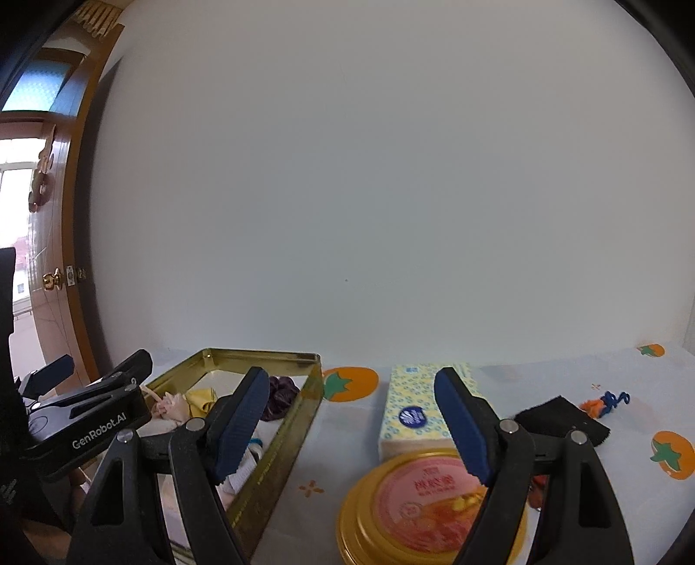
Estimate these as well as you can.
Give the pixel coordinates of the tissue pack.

<417, 409>

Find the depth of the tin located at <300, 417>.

23.9 centimeters

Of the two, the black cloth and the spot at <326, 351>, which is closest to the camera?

the black cloth

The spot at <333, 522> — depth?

14.7 centimeters

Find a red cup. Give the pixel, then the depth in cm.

no red cup visible

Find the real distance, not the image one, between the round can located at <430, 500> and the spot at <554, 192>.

39.4 centimeters

